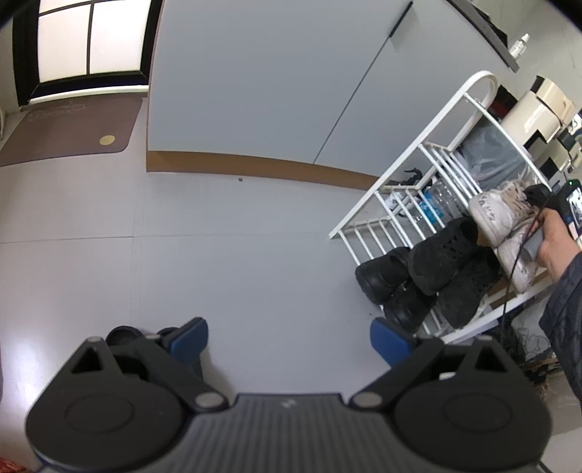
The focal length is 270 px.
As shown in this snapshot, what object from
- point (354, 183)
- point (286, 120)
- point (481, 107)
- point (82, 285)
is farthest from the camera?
point (354, 183)

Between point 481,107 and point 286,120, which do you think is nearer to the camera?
point 481,107

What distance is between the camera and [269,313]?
23.95 inches

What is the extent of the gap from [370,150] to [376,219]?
23.1 cm

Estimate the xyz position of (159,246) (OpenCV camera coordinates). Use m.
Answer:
(-0.306, -0.025, 0.587)

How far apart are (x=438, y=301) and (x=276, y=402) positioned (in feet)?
1.811

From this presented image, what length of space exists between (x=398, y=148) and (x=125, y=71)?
43.61 inches

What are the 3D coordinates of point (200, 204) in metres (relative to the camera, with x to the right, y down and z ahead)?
(-0.238, -0.142, 0.691)

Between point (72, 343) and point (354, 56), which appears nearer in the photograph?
point (72, 343)

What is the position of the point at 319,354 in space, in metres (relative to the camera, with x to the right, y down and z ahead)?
(0.072, 0.229, 0.598)

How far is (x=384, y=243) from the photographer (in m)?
0.864

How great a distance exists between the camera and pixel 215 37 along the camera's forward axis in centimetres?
39.4

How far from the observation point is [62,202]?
528 millimetres

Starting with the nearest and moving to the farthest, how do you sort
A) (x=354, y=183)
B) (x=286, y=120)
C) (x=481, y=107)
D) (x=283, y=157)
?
1. (x=481, y=107)
2. (x=286, y=120)
3. (x=283, y=157)
4. (x=354, y=183)

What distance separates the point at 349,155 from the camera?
0.805 meters

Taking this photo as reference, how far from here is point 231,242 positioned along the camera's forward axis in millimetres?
667

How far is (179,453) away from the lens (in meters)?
0.041

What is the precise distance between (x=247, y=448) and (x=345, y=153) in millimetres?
854

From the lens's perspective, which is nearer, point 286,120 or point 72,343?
point 72,343

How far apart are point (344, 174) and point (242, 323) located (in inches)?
24.10

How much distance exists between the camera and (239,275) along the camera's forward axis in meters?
0.629

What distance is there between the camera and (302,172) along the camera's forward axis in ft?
2.765

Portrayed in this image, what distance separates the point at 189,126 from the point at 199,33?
0.247 meters
